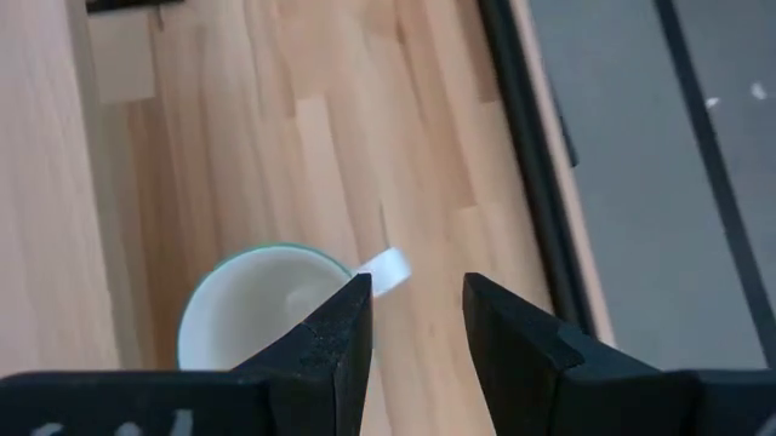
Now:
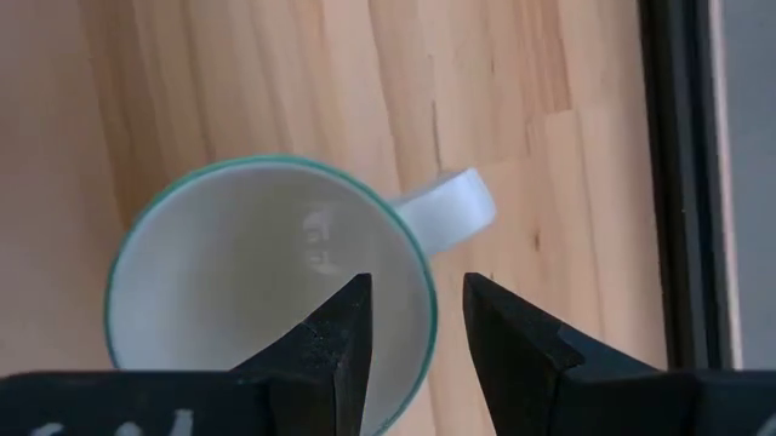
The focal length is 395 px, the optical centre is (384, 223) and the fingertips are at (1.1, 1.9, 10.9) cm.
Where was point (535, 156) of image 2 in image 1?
[453, 241]
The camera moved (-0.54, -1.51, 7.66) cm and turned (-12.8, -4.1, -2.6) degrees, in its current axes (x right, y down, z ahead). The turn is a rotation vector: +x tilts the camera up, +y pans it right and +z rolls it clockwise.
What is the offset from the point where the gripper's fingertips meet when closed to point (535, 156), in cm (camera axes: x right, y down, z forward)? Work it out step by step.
In image 1: (453, 241)
Lens distortion: small
Corrected for the turn = (453, 241) rotated by (12.8, 4.1, 2.6) degrees = (485, 155)
Shift in x = 485 − 535 = -50 px
Pixels from centre = 485 − 384 = 101 px
Depth = (focal length × move right − pixels from centre × move ahead) ÷ shift = (395 × (-0.54) − 101 × 7.66) ÷ (-50) = (-213.3 − 773.66) ÷ (-50) = -986.96 ÷ (-50) = 19.7 cm
Right of the camera = (x − centre x) × depth ÷ focal length = (535 − 384) × 19.7 ÷ 395 = 7.5 cm
Down from the camera = (y − centre y) × depth ÷ focal length = (156 − 223) × 19.7 ÷ 395 = -3.3 cm
Offset = (right, down, depth) − fingertips = (7.5, -3.3, 19.7) − (1.1, 1.9, 10.9) = (6.4, -5.2, 8.8) cm
If I closed now, would that point be between the fingertips? no
